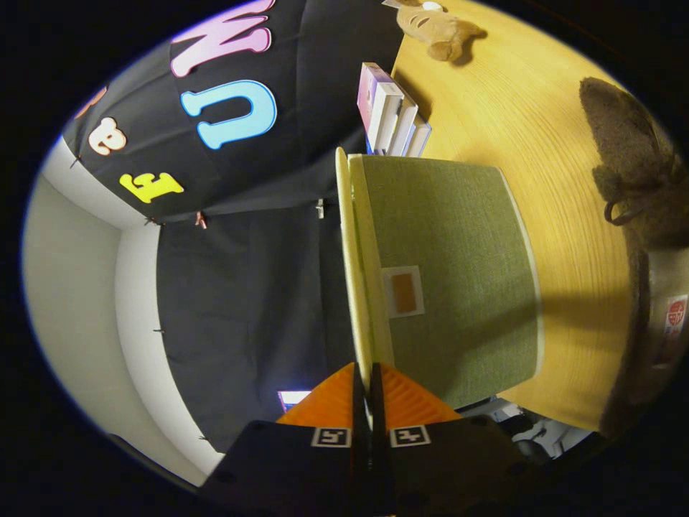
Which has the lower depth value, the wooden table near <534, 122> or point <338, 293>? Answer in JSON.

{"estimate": "wooden table near <534, 122>"}

